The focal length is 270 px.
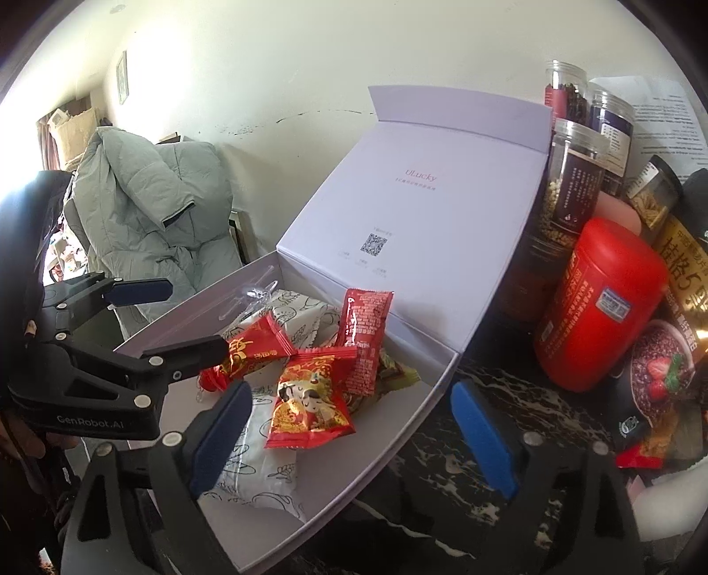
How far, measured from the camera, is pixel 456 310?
19.0cm

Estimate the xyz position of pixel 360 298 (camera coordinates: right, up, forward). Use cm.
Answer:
(0.7, 0.6, 20.1)

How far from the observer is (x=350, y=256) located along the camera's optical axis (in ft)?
0.805

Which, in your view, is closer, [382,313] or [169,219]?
[382,313]

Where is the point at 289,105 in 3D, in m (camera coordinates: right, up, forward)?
(-0.135, 0.436, 0.461)

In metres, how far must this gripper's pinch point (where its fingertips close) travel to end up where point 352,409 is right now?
0.063

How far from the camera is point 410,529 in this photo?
0.453 feet

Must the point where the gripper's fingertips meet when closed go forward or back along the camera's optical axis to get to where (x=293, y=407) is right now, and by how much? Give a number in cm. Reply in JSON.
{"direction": "forward", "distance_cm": 2.6}

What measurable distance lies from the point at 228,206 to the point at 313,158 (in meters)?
0.349

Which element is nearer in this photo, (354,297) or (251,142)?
(354,297)

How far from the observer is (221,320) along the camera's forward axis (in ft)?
0.891

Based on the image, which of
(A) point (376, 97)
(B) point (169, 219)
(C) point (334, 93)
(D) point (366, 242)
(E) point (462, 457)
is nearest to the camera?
(E) point (462, 457)

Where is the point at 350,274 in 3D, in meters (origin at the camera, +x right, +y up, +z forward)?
(-0.001, 0.028, 0.239)

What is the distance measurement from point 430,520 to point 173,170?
0.912 metres

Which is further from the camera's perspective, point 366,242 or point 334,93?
point 334,93

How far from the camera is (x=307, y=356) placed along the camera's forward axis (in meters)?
0.189

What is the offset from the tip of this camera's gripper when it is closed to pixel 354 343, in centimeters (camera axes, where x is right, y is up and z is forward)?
(0.1, 1.1, 5.7)

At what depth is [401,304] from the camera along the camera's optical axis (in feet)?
0.691

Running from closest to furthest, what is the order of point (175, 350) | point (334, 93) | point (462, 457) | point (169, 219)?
1. point (175, 350)
2. point (462, 457)
3. point (334, 93)
4. point (169, 219)

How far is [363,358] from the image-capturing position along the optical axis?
181mm

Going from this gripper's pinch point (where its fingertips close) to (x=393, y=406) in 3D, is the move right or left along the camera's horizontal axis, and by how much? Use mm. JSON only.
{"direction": "right", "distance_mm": 33}

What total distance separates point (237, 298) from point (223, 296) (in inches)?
0.70

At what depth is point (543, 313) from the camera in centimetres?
23.1

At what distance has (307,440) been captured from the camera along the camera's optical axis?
0.446 ft

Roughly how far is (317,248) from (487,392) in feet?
0.703

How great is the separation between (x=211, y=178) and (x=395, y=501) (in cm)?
83.2
